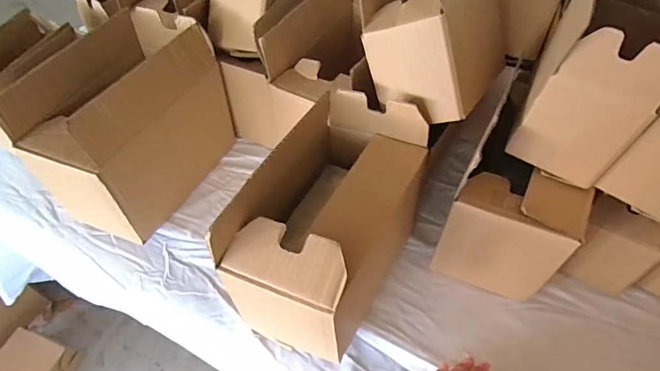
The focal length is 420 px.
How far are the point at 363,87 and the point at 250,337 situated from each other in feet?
1.134

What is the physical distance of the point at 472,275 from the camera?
0.545 m

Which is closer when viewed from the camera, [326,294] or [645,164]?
[326,294]

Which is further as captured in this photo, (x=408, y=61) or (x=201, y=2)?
(x=201, y=2)

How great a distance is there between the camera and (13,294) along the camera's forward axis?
1.035 meters

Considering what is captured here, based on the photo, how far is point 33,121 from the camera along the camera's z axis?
1.678 ft

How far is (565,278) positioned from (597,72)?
309 millimetres

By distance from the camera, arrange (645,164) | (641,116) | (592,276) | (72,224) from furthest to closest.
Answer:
1. (72,224)
2. (592,276)
3. (645,164)
4. (641,116)

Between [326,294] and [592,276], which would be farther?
[592,276]

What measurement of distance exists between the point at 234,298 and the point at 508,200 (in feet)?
1.168

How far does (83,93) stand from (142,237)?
0.695ft

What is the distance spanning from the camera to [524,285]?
0.519 m

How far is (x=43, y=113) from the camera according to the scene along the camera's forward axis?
0.525m

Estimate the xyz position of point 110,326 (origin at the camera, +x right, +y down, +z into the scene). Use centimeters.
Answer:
(-63.4, 40.6, 119.1)

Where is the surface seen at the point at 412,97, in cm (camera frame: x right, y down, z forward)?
(9.1, -9.6, 47.2)

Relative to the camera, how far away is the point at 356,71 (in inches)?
19.78

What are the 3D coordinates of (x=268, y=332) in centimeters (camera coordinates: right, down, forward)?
(-7.9, 18.9, 53.4)

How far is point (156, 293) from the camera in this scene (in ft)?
1.878

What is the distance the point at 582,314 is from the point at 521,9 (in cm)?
40.7

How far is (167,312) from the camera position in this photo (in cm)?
57.0

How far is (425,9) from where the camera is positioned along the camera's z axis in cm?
42.9

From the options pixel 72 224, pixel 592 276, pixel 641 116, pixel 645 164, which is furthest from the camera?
pixel 72 224

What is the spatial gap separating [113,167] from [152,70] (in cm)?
12.7
